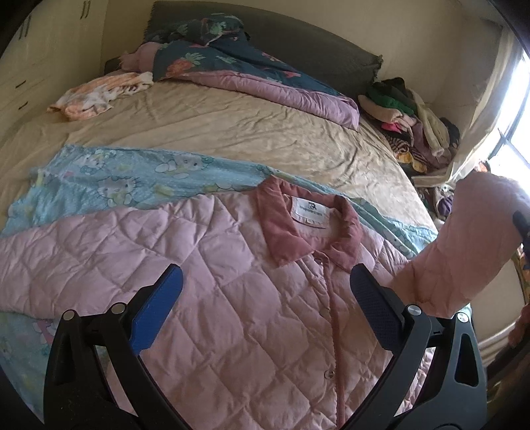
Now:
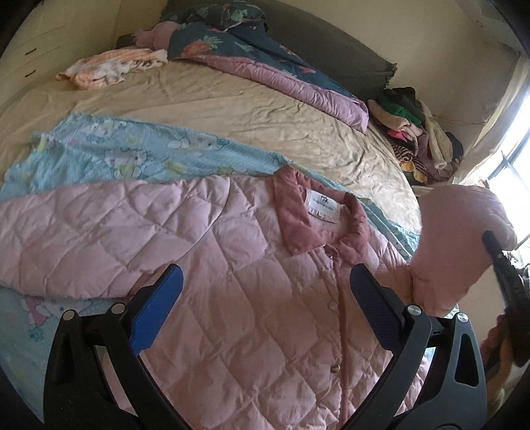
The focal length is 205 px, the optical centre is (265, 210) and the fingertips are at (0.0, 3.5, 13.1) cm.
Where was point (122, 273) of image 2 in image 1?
[118, 294]
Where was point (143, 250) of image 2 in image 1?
[135, 272]
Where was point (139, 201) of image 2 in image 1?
[129, 228]
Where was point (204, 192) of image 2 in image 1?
[189, 213]
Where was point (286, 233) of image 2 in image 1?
[272, 244]
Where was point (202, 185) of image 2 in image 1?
[188, 206]
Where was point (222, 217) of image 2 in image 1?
[207, 235]
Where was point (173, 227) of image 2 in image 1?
[161, 249]
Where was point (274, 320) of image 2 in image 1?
[262, 330]
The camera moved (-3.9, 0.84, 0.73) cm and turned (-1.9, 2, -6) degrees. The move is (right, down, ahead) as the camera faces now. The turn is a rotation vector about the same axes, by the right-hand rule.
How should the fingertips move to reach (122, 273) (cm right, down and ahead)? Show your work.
In image 1: (118, 294)
Lens distortion: too large to triangulate
Estimated depth ≈ 17.4 cm
Right of the camera ≈ -15.4 cm
Down from the camera ≈ 6.8 cm
From the fingertips = (right, down, depth) - fingertips = (-15.4, 6.8, 17.4) - (0.0, 3.5, 13.1) = (-15.4, 3.3, 4.3) cm
Between the fingers? no
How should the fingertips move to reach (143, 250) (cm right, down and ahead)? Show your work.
In image 1: (135, 272)
Lens distortion: too large to triangulate
Estimated depth ≈ 20.4 cm
Right of the camera ≈ -14.2 cm
Down from the camera ≈ 4.6 cm
From the fingertips = (right, down, depth) - fingertips = (-14.2, 4.6, 20.4) - (0.0, 3.5, 13.1) = (-14.2, 1.1, 7.3) cm
Between the fingers? no
